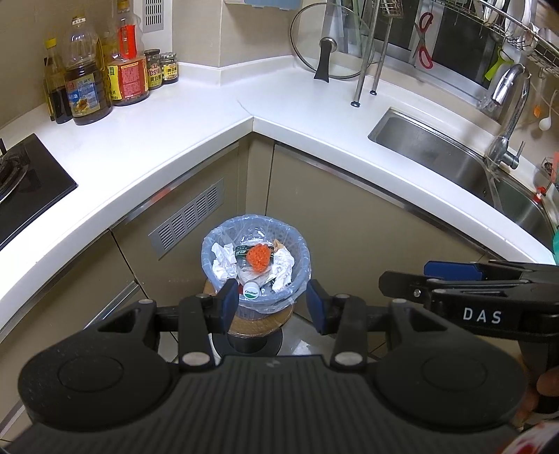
- If motion from the grey vent grille at pixel x=166, y=237's position to the orange scrap at pixel x=259, y=254's position continued one more equal step, would it end up to the right or left of the orange scrap at pixel x=259, y=254?
- right
- Suppose wrapping paper unrolled sideways across the frame reached the orange scrap at pixel x=259, y=254 first and the grey vent grille at pixel x=166, y=237 second. Which edge, right or left, did it start at?
- right
